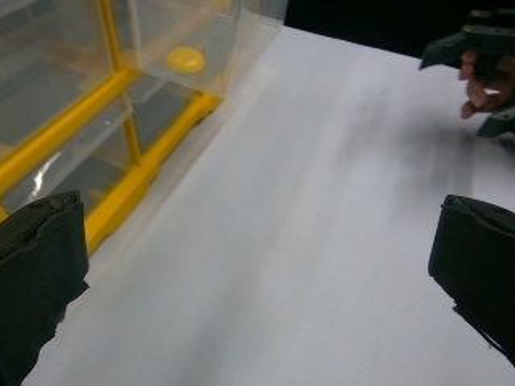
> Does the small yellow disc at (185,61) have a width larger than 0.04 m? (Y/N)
N
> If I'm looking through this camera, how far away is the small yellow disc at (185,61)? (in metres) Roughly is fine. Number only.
0.22
